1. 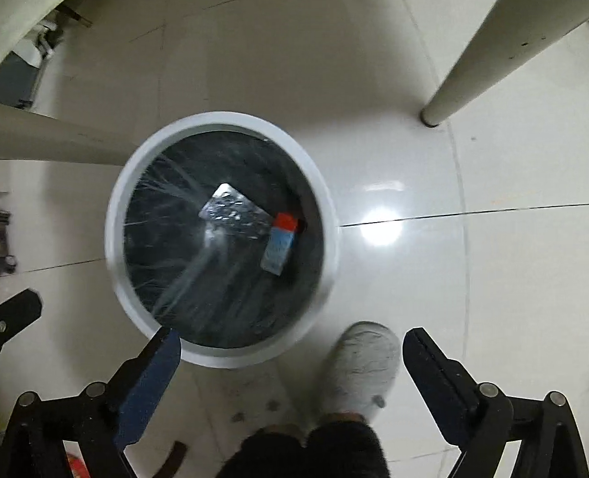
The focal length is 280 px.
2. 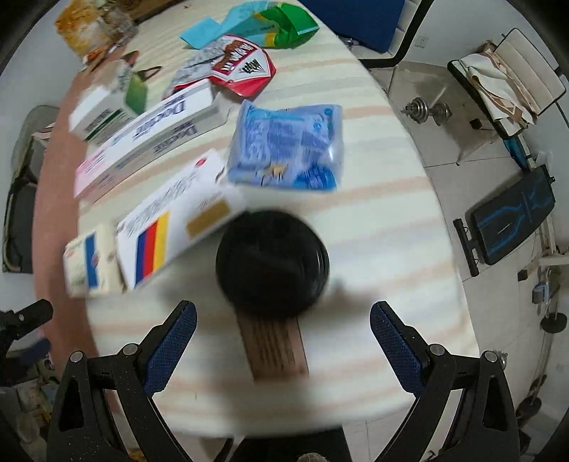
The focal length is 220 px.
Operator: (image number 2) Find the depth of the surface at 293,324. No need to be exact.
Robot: Roughly 16 centimeters from the viewpoint.
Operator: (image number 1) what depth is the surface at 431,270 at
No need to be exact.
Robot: 44 centimeters, roughly.
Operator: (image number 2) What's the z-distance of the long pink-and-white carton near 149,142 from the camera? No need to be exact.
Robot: That's 17 centimeters.
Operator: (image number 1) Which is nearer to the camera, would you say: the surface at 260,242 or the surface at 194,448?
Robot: Pretty sure it's the surface at 260,242.
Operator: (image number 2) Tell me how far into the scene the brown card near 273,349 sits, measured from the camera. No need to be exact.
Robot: Close to 16 centimeters.
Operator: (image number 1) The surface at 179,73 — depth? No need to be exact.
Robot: The surface at 179,73 sits about 47 centimeters away.
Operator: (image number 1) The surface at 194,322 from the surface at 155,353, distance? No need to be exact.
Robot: About 24 centimeters, straight-line.
